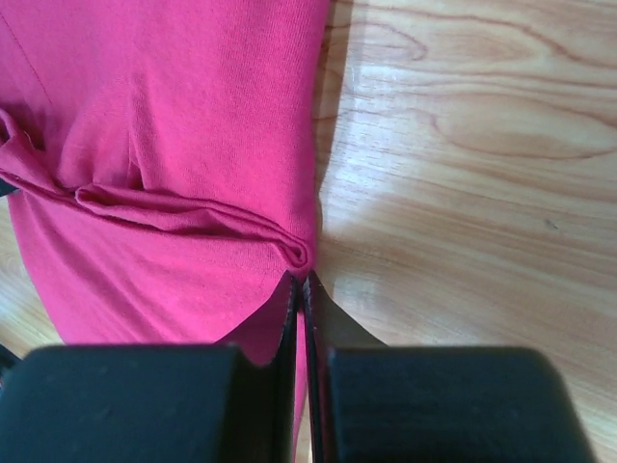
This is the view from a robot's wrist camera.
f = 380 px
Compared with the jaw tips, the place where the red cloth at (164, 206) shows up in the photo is higher.
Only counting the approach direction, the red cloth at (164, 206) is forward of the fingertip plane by 0.03 m.
